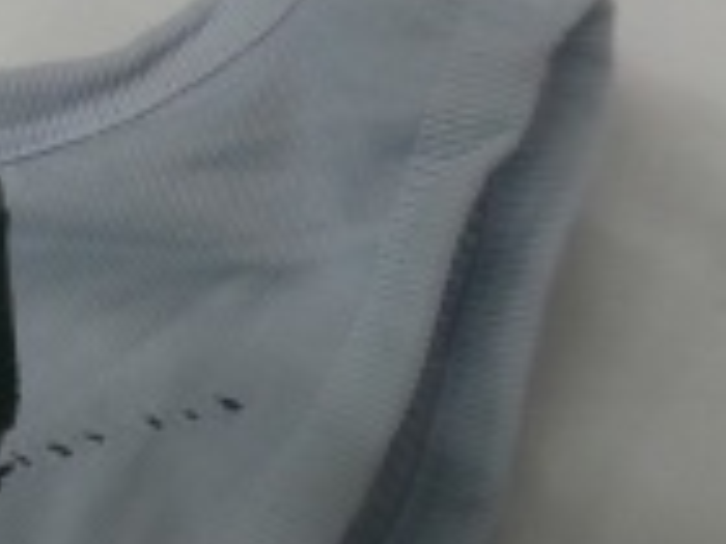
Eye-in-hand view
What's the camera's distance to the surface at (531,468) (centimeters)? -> 17.3 cm
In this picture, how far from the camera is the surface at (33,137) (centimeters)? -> 16.5 cm
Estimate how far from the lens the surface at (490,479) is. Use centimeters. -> 16.2 cm
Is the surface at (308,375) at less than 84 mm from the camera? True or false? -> False
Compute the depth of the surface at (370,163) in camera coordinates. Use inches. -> 6.3 in
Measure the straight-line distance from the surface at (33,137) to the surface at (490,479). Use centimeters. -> 8.3 cm
